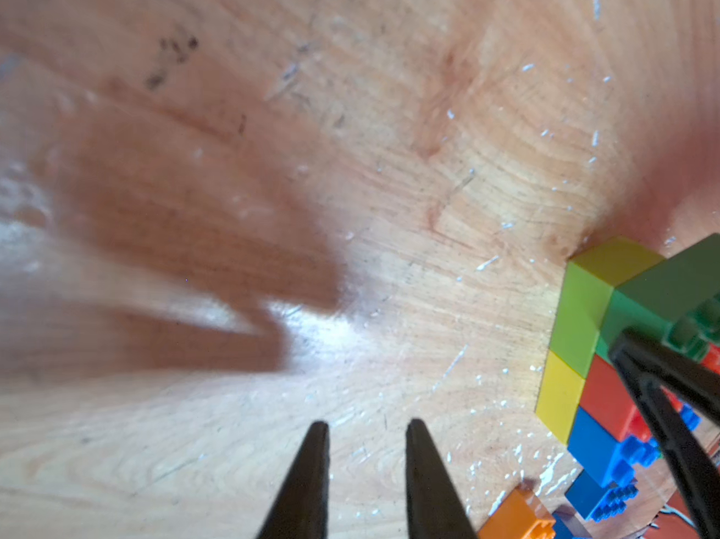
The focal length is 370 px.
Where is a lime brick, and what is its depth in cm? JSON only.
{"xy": [597, 270], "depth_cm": 14.4}
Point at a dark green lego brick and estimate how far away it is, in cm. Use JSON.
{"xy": [685, 302], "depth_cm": 13.2}
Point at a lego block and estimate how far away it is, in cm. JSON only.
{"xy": [560, 384], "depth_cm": 17.4}
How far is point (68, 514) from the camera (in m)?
0.092
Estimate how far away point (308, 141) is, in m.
0.079
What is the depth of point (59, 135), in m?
0.060
